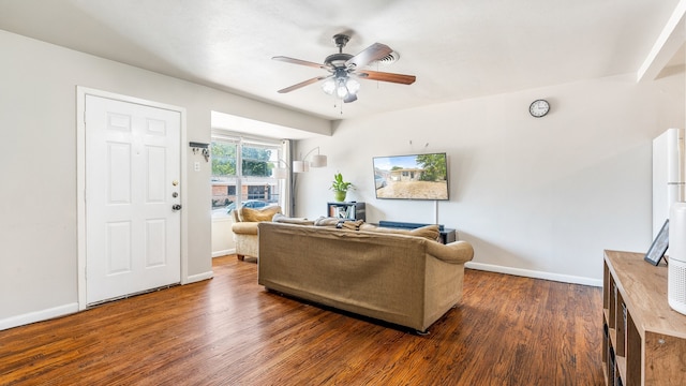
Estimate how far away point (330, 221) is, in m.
3.110
